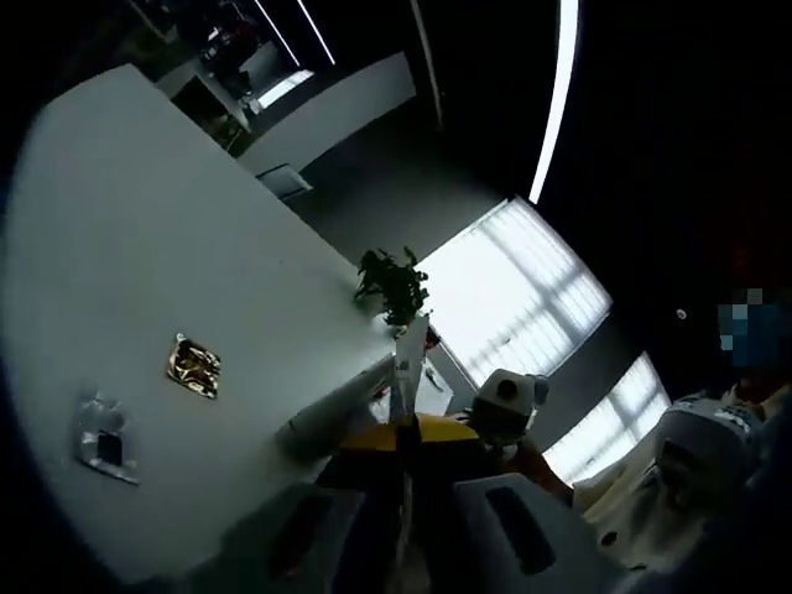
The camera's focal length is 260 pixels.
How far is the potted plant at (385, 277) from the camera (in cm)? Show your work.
Actual span: about 34.3 cm
Edge pixels: (361, 259), (422, 304)
Span in the image = sqrt((422 - 361)^2 + (304 - 259)^2) = 76 px
Distance from the camera = focal length * actual span / span in the image = 260 * 34.3 / 76 = 117.3 cm
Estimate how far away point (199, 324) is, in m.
0.245
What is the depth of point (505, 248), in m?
2.641
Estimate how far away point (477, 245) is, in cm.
271.4
